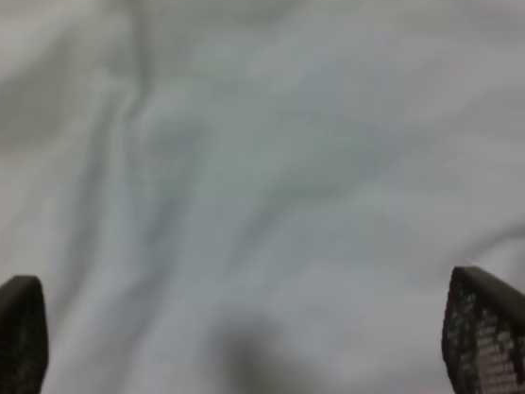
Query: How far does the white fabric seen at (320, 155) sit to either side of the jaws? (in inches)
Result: 1.2 in right
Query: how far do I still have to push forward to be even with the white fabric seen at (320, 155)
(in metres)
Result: 0.089 m
